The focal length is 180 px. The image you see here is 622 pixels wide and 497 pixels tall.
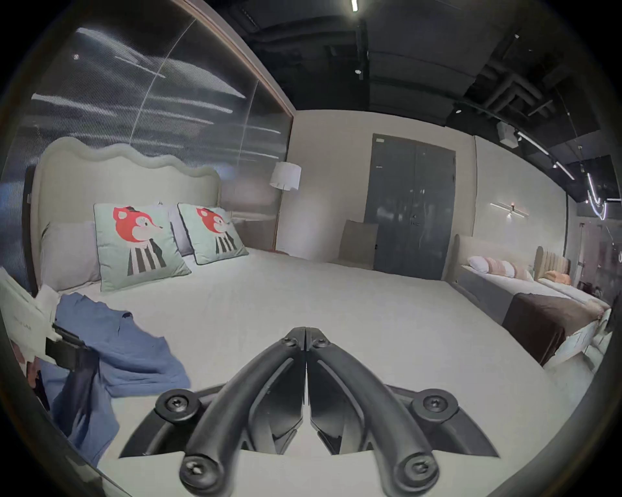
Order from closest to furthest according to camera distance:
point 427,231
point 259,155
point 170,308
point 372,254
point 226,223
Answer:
point 170,308 < point 226,223 < point 372,254 < point 259,155 < point 427,231

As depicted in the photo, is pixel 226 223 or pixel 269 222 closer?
pixel 226 223

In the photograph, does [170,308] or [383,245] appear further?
[383,245]

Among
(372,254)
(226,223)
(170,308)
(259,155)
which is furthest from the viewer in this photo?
(259,155)

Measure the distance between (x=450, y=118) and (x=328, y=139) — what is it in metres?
2.28

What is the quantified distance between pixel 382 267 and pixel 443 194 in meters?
1.56

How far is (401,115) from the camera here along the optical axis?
226.0 centimetres

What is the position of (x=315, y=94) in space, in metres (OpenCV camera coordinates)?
(0.085, -2.897, 2.635)

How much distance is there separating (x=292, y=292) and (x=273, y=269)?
309 mm

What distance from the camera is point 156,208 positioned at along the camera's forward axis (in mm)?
693

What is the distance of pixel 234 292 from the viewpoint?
635 mm

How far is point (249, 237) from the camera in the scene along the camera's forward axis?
2270 mm

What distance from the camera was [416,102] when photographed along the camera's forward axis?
6.028 feet

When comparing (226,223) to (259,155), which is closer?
(226,223)

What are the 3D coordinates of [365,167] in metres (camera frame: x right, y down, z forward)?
(0.841, -1.285, 2.606)

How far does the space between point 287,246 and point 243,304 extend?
98.38 inches

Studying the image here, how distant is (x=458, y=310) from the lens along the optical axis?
2.119ft

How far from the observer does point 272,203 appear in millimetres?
2716

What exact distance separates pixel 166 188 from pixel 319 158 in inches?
93.16

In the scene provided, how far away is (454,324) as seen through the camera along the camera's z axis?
20.63 inches

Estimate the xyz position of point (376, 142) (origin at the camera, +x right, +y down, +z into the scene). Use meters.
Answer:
(1.044, -1.711, 2.503)

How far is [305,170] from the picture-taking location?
2839 millimetres

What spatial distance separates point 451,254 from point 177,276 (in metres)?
3.32
